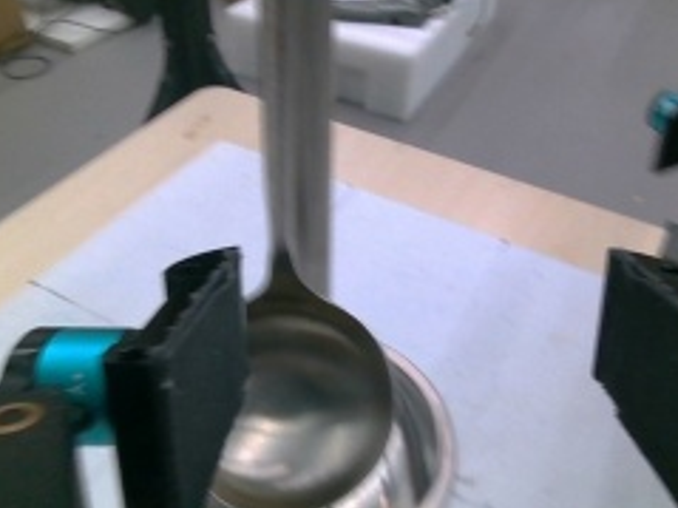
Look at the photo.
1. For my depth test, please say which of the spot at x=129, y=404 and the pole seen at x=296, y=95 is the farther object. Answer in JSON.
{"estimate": "pole seen at x=296, y=95"}
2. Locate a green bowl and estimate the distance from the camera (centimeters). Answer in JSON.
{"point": null, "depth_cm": null}
